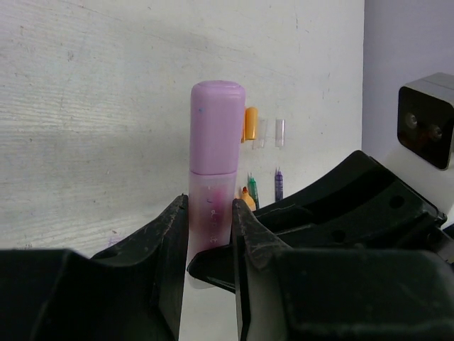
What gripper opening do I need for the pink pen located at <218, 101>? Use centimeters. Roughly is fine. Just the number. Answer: 2
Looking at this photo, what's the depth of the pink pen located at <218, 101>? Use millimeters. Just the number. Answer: 120
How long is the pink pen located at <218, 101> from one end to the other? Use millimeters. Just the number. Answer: 83
